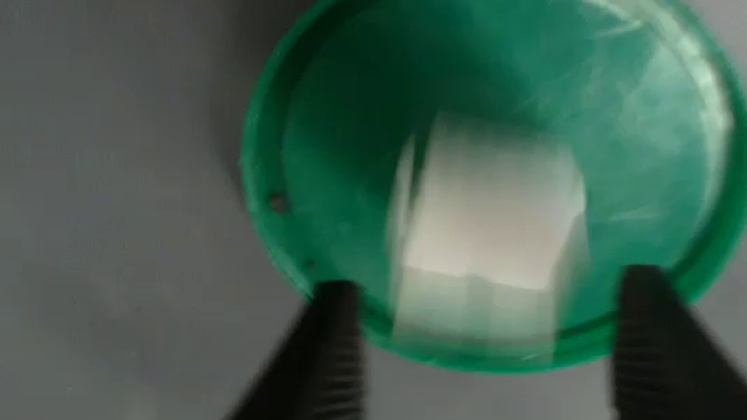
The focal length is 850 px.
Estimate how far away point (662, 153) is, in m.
0.143
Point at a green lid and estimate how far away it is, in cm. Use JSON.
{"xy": [560, 35], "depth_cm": 13.3}
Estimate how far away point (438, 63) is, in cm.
13.6
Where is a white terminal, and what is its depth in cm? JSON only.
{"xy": [491, 221], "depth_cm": 13.9}
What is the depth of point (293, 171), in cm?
14.8
